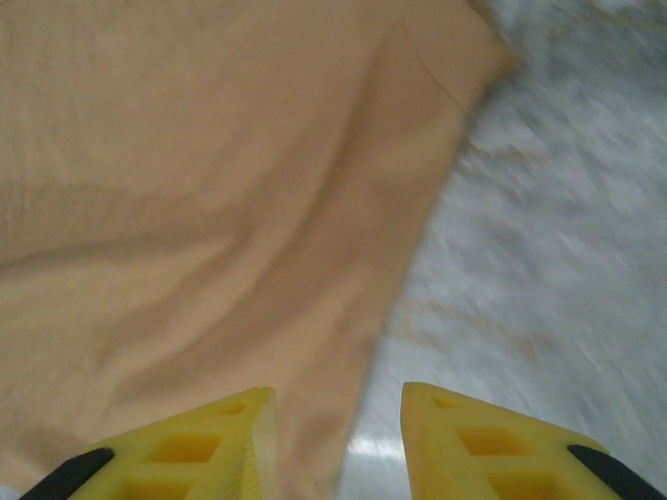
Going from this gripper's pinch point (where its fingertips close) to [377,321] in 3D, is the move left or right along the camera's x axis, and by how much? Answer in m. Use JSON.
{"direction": "right", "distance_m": 0.019}

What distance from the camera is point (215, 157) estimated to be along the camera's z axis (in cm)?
22.3

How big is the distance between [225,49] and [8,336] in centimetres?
25.3

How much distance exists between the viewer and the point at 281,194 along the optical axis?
208 millimetres

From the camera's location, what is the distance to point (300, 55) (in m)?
0.205

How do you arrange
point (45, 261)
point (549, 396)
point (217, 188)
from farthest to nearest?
point (45, 261)
point (217, 188)
point (549, 396)

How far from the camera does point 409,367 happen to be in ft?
0.604

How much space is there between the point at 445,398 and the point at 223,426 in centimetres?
4.3

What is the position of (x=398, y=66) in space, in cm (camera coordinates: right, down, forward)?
(2.9, -8.5, 18.6)

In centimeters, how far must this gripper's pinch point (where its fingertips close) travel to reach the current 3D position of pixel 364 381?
10.2

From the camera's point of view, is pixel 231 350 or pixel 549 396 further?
pixel 231 350

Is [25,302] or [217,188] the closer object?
[217,188]

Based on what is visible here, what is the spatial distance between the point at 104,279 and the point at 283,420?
5.68 inches

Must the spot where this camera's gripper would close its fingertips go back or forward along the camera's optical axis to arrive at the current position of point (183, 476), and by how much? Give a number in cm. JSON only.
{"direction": "back", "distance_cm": 3.5}

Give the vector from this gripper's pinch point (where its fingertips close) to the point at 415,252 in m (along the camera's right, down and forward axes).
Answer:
(0.035, -0.034, 0.090)

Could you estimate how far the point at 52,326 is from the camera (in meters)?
0.271

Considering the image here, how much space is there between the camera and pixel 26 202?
0.282 meters

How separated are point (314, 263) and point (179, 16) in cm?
16.6

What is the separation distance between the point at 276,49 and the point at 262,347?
15.5cm

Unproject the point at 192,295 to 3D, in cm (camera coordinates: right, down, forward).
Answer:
(-8.0, 2.5, 22.7)

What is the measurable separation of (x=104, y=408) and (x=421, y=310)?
0.687 feet

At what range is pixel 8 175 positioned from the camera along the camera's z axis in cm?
28.9

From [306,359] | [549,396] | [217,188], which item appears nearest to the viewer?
[549,396]

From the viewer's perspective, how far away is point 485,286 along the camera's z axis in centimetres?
17.3

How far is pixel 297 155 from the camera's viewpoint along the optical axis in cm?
20.4

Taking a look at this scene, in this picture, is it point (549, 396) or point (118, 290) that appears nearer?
point (549, 396)

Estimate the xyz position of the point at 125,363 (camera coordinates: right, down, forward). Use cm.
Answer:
(-12.7, 6.9, 24.6)
